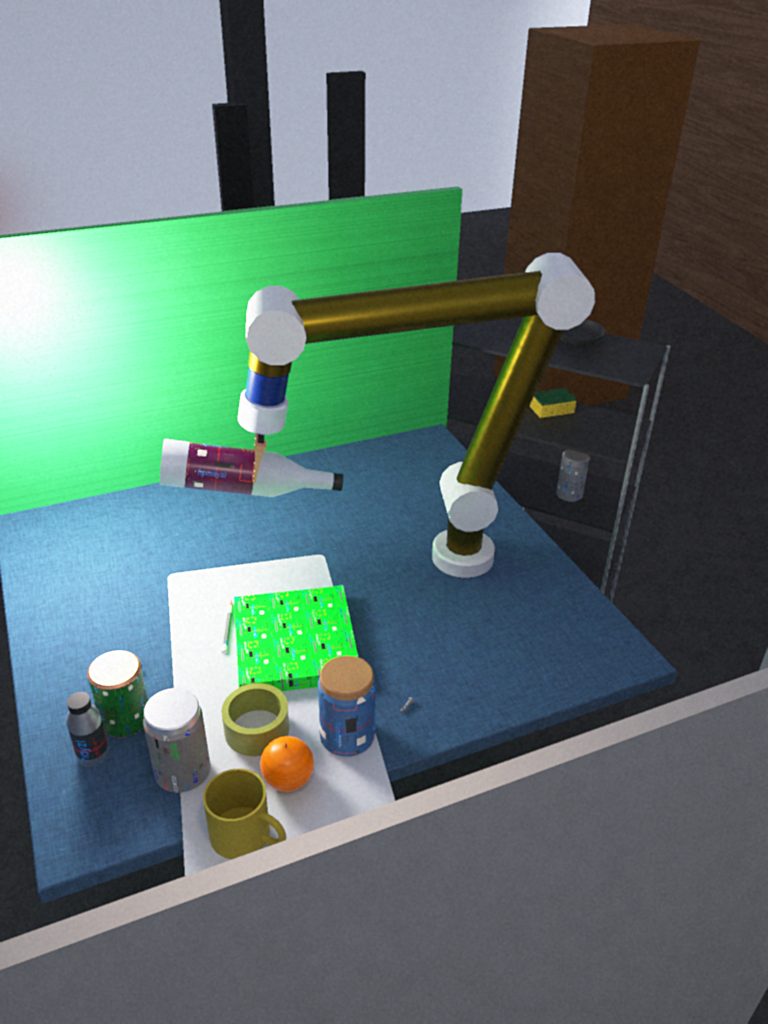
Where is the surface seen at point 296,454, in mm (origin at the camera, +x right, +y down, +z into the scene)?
(-192, -126, 1916)

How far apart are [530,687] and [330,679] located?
0.35 meters

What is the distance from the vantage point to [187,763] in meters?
1.17

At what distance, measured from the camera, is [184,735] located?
1.14 m

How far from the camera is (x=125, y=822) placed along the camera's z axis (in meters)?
1.16

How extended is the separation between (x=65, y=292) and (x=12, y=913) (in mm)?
1348

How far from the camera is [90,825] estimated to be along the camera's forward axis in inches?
45.59

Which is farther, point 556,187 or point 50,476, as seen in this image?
point 556,187

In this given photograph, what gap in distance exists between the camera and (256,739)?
1233 mm

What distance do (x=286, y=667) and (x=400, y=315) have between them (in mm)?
566

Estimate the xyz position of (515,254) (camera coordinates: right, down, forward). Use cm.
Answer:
(55.1, -107.9, 365.5)

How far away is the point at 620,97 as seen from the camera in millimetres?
3060

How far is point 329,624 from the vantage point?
143.9 centimetres

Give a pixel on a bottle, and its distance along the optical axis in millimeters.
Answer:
(86,730), 1191 millimeters

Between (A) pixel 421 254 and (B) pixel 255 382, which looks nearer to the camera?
(B) pixel 255 382

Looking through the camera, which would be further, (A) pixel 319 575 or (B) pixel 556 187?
(B) pixel 556 187

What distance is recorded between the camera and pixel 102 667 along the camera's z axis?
124.0 cm

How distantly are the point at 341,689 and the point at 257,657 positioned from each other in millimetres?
239
